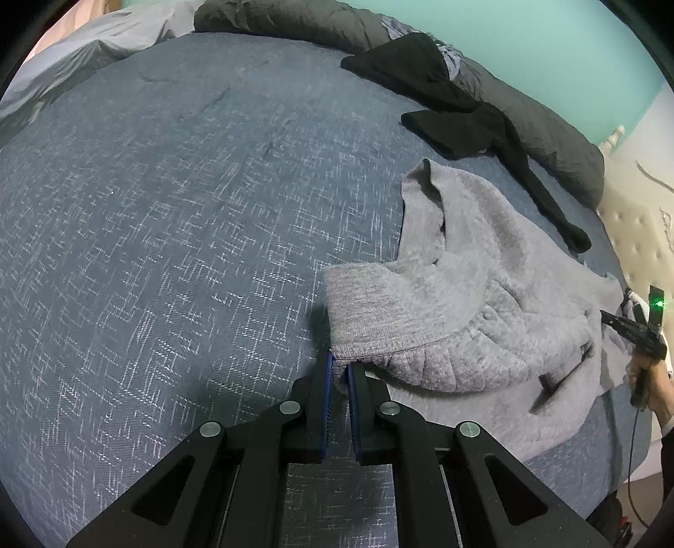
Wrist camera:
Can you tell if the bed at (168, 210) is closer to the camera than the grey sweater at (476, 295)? yes
